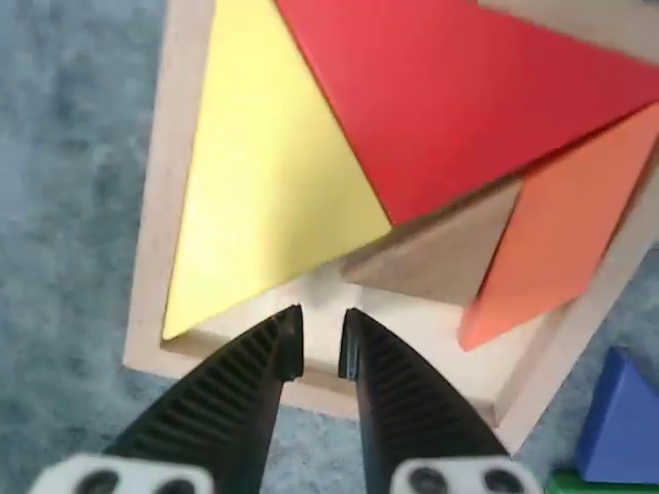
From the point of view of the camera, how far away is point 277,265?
0.129 metres

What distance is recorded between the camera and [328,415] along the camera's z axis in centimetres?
16.1

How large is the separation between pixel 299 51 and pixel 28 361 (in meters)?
0.137

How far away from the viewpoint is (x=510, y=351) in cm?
14.6

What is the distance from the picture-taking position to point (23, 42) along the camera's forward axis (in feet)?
0.372

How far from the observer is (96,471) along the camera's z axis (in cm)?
7.1

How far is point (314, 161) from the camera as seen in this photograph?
0.116 meters

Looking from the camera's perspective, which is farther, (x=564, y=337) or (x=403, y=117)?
(x=564, y=337)

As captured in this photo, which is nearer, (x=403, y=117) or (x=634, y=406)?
(x=403, y=117)

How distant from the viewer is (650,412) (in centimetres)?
14.5

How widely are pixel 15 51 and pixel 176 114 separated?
0.042 meters

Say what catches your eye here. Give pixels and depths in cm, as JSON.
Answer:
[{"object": "large yellow triangle", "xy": [269, 175], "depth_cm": 11.9}, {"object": "large red triangle", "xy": [453, 93], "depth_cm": 10.9}]

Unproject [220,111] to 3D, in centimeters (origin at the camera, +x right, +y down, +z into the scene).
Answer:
(-2.5, -3.1, 11.3)

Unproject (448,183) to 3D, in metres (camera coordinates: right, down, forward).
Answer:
(0.031, -0.015, 0.117)

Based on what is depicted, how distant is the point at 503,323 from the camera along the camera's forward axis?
13.4 cm

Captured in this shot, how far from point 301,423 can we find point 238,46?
12.2cm

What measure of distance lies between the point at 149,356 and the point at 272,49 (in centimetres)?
10.2
